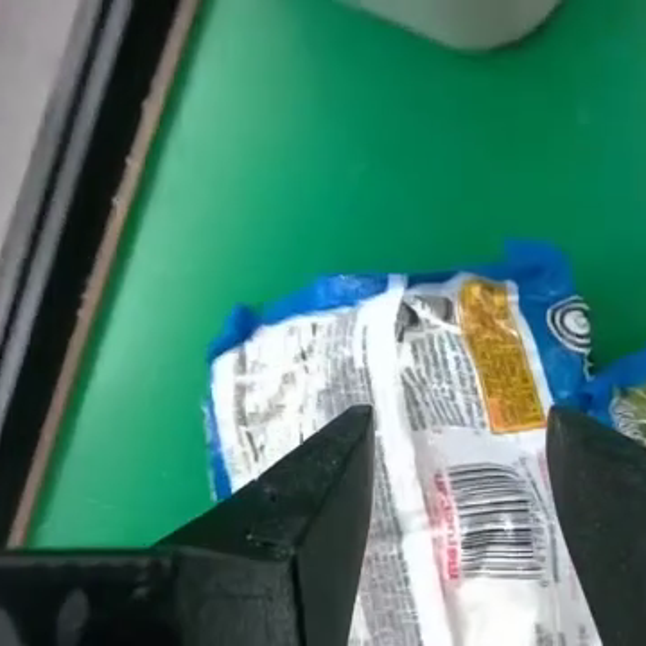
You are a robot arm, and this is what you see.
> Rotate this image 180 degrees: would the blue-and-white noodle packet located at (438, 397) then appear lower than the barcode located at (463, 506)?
yes
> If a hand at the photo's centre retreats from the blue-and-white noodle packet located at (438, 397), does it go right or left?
left
